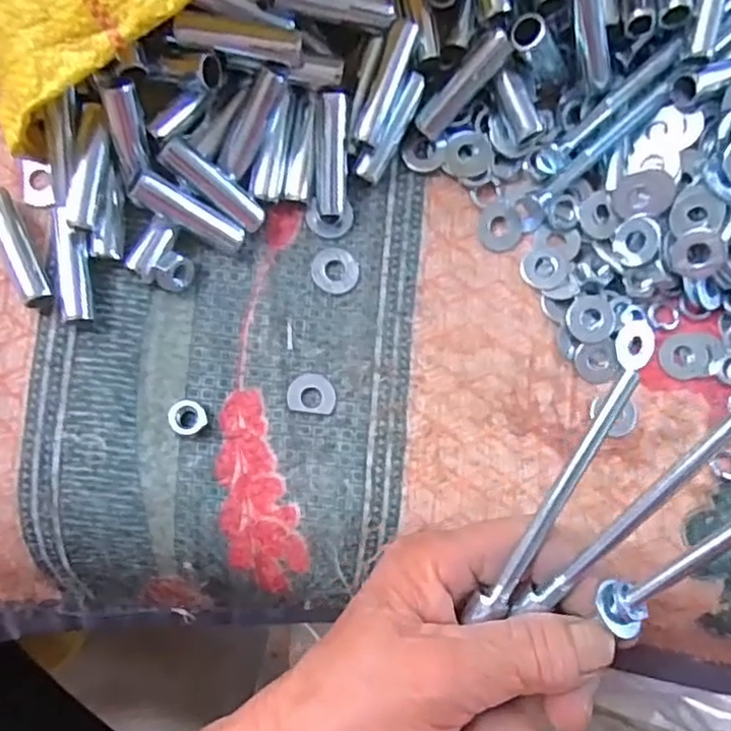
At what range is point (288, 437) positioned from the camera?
0.824ft

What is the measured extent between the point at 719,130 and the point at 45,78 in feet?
0.786

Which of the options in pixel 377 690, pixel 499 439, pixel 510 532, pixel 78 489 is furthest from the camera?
pixel 499 439

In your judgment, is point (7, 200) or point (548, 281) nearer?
point (7, 200)

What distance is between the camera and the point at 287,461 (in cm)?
24.9

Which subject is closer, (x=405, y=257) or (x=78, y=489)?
(x=78, y=489)

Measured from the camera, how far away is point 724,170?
0.271 meters

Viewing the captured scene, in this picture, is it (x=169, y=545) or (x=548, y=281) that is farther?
(x=548, y=281)

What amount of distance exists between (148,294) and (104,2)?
93mm

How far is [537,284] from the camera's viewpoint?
27.5 centimetres

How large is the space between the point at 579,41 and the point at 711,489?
0.177 metres

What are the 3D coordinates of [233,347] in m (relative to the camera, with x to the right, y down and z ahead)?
(-0.051, -0.006, 0.258)

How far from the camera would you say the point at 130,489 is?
0.239 meters

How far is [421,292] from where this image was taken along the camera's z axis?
0.272m

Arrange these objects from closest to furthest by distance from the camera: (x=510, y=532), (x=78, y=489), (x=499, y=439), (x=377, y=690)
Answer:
(x=377, y=690)
(x=510, y=532)
(x=78, y=489)
(x=499, y=439)

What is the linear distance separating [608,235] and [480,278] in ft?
0.179

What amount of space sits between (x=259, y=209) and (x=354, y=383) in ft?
0.244

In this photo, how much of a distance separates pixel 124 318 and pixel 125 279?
15 mm

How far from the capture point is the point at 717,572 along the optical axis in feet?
0.837

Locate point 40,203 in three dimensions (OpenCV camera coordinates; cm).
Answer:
(-12.2, -6.0, 25.5)

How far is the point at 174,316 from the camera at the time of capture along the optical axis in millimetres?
256

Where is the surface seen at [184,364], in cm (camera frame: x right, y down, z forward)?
(-6.9, 0.0, 25.3)

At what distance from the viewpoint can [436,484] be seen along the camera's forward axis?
0.252 m
